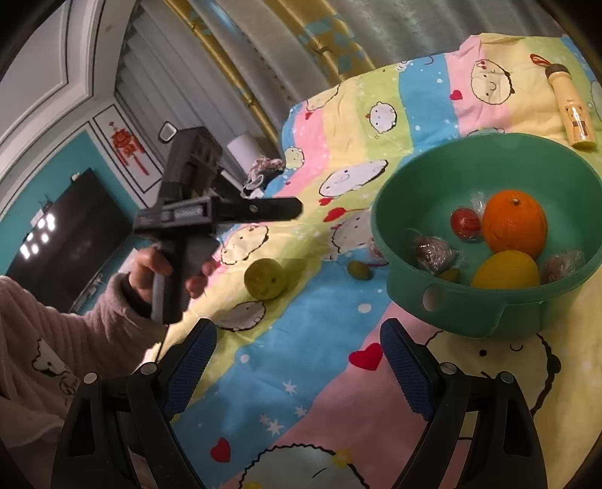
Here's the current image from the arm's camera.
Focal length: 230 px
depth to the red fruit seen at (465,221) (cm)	17.3
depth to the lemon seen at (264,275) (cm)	28.0
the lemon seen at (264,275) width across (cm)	5.4
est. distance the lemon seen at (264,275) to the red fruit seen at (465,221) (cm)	23.0
